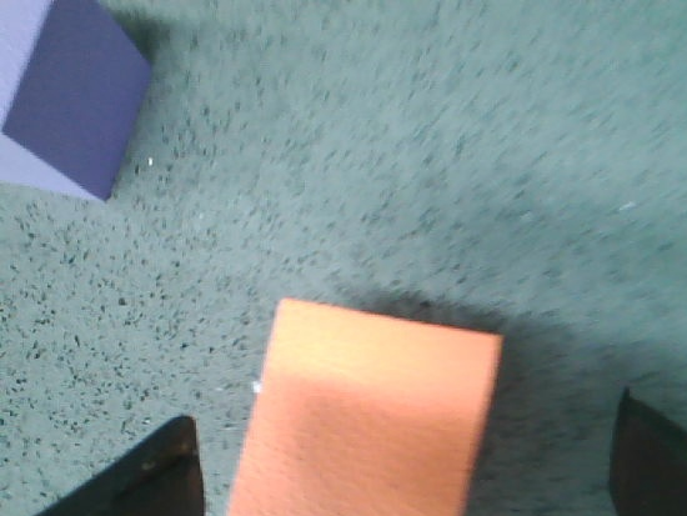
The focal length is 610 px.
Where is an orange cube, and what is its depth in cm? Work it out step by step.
Location: (367, 425)
Endpoints: (255, 406), (475, 455)
Apparent size = sqrt((475 - 255)**2 + (455 - 406)**2) = 225 px
Real size ~ 5.7 cm
Distance = focal length * real size / apparent size = 610 * 5.7 / 225 = 15.5 cm
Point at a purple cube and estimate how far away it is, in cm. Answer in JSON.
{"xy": [73, 74], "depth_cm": 20.4}
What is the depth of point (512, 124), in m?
0.24
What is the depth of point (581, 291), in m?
0.22
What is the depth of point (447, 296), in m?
0.22
